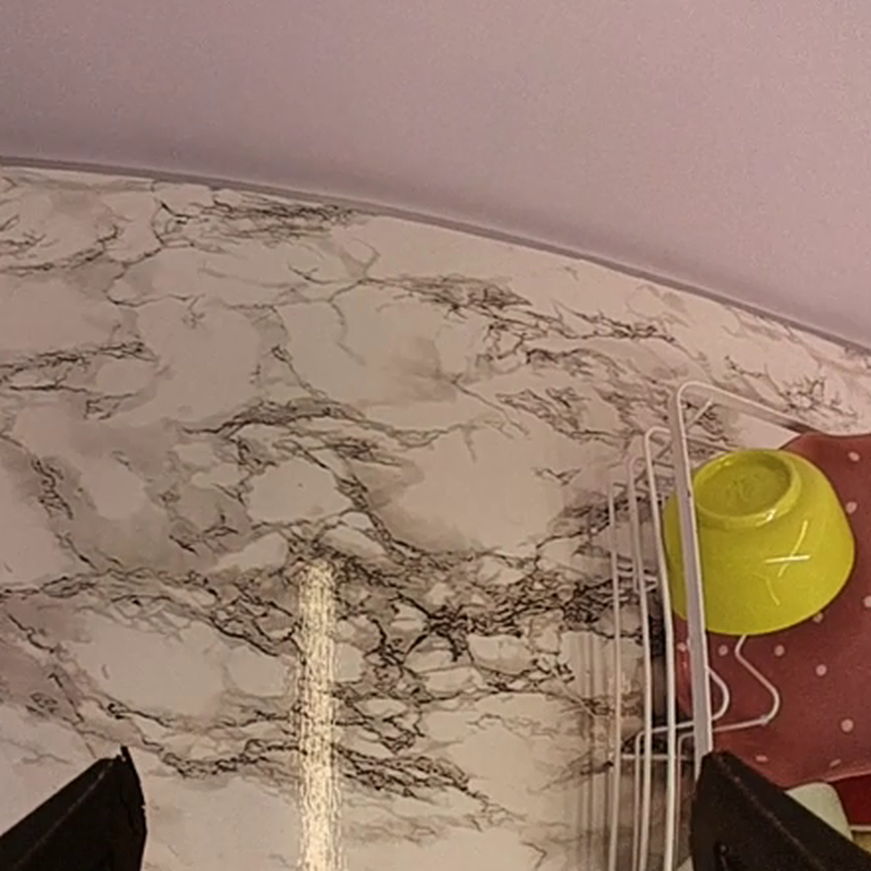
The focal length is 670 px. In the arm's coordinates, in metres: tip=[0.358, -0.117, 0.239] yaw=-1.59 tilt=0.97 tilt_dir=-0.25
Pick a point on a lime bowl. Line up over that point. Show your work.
Lime bowl: at (775, 533)
Spot straight below the gripper: (265, 789)
Gap right in the image ≈ 0.210 m
Gap up in the image ≈ 0.103 m
Image right, in the arm's axes = (cos(yaw), sin(yaw)) = (cos(-1.59), sin(-1.59)) = (-0.019, -1.000)
Image up, in the arm's axes = (-sin(yaw), cos(yaw)) = (1.000, -0.019)
Move = gap right × image right + gap up × image up = 0.210 × (-0.019, -1.000) + 0.103 × (1.000, -0.019) = (0.099, -0.212) m
Goal = tip + move = (0.358, -0.117) + (0.099, -0.212) = (0.457, -0.329) m
Length of the move = √(0.099² + (-0.212)²) = 0.234 m
Lined up before moving (within 0.02 m)? 0.234 ≥ 0.02, so no
